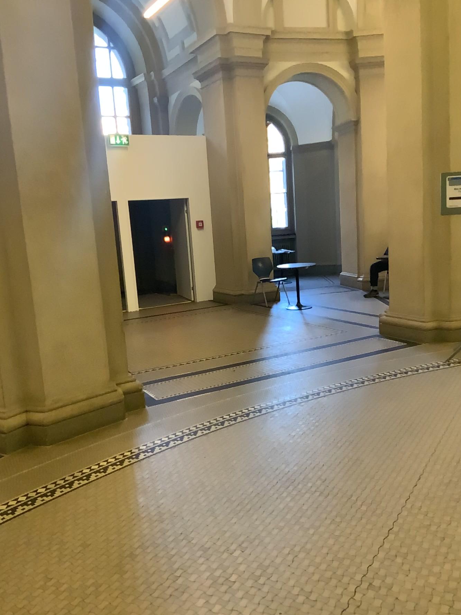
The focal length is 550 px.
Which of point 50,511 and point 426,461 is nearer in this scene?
point 50,511

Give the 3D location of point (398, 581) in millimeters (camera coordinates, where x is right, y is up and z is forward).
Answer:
(694, -1131, 2300)

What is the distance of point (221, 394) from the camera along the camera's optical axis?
4.79 meters

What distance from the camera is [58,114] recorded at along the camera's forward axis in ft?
13.0

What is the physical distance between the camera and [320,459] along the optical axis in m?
3.47

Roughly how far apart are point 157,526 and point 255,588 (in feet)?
2.33

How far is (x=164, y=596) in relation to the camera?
2.29 m

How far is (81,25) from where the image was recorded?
4029 millimetres

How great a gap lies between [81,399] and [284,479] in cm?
182

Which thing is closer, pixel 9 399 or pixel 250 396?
pixel 9 399

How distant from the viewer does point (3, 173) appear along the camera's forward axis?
12.8 ft

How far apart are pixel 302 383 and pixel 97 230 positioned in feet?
7.26

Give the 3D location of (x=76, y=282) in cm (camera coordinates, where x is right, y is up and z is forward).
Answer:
(-117, 19, 418)

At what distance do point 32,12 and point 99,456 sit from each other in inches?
121

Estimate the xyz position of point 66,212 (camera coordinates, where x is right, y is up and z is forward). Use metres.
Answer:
(-1.22, 0.71, 4.08)

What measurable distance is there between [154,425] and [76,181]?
1935mm

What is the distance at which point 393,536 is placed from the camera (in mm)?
2599

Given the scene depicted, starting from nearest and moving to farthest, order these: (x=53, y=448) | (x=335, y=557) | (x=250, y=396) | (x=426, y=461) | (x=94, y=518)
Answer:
(x=335, y=557) → (x=94, y=518) → (x=426, y=461) → (x=53, y=448) → (x=250, y=396)

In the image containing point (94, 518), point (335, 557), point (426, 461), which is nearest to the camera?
point (335, 557)

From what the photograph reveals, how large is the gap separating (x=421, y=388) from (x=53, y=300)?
3024mm

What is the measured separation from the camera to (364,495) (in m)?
2.99

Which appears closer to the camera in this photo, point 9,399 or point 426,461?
point 426,461

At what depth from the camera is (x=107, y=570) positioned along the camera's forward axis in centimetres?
249
